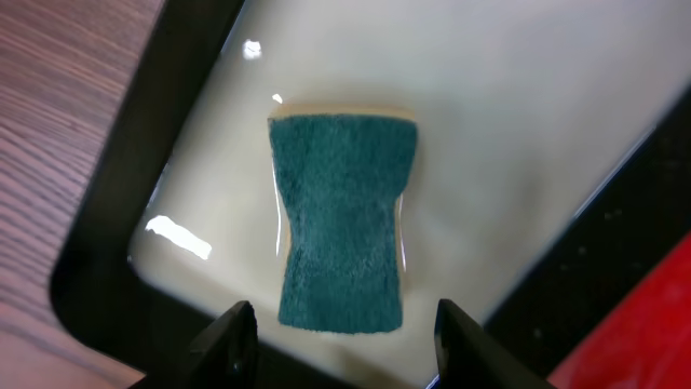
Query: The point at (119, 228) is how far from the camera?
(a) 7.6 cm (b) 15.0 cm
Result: (b) 15.0 cm
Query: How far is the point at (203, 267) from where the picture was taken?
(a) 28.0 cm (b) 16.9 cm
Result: (b) 16.9 cm
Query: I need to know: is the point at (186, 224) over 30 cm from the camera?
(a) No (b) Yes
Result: (a) No
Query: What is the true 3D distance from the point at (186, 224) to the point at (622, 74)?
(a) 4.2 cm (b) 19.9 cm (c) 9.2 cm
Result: (b) 19.9 cm
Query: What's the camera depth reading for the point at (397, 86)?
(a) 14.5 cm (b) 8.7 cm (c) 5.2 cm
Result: (a) 14.5 cm
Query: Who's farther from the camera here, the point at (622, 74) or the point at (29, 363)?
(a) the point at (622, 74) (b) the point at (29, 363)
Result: (b) the point at (29, 363)
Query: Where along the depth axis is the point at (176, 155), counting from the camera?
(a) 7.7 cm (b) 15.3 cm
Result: (b) 15.3 cm
